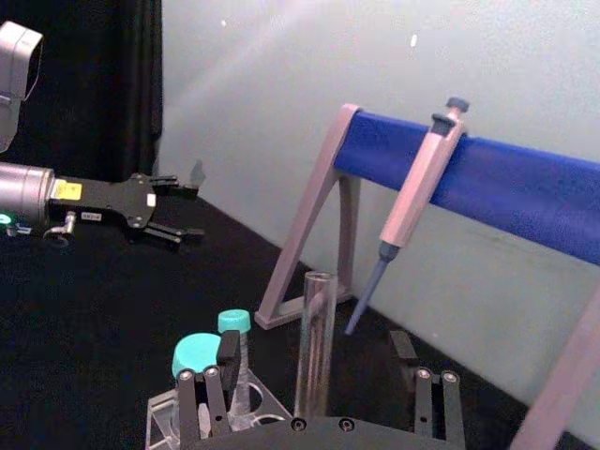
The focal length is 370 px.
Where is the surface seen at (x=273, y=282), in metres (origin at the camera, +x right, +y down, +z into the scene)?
(-0.029, 0.068, 0.439)

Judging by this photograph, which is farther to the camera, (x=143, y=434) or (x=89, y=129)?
(x=89, y=129)

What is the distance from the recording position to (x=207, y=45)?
759 mm

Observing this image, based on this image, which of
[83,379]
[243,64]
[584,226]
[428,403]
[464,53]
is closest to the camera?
[428,403]

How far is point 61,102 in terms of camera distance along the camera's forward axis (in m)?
0.81

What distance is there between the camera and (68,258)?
1.669ft

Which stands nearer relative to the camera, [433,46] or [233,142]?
[433,46]

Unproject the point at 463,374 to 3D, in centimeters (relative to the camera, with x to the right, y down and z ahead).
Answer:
(19.5, 17.6, 43.2)

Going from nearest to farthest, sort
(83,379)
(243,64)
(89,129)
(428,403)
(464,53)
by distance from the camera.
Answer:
(428,403), (83,379), (464,53), (243,64), (89,129)

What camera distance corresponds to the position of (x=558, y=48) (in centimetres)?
35.2

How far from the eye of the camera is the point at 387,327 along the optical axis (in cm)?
49.7

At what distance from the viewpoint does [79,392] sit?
1.027 feet

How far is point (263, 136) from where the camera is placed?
675mm

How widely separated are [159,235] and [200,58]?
55.7 centimetres

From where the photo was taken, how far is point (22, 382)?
313 mm

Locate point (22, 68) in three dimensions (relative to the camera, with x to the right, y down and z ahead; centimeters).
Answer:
(-19.6, -11.2, 26.1)

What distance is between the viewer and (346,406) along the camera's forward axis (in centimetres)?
36.1

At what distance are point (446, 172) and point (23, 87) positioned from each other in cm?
34.4

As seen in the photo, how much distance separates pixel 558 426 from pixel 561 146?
0.25 metres

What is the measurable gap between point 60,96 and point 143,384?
2.447 feet

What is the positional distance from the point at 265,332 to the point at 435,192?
25.2 cm

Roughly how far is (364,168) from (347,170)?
0.074 ft
